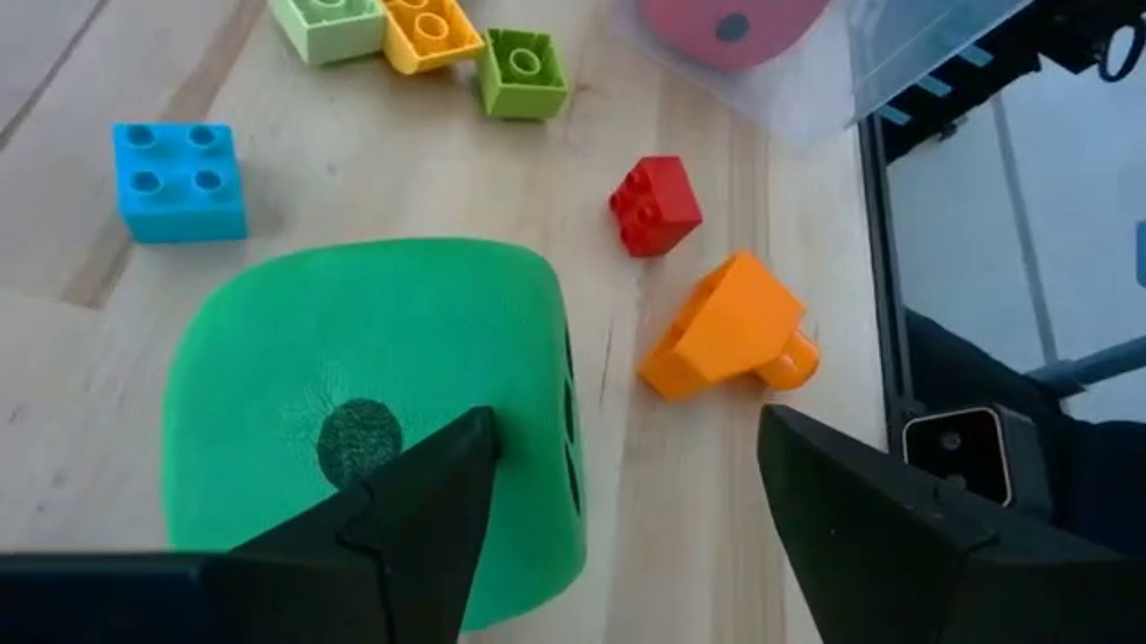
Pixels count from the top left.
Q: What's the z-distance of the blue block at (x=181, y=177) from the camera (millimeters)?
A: Approximately 177 mm.
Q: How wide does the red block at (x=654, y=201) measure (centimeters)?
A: Just about 3.5 cm.
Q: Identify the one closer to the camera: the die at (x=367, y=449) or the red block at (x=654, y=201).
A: It looks like the die is nearer.
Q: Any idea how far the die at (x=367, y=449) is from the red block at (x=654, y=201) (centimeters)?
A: 16.4 cm or so.
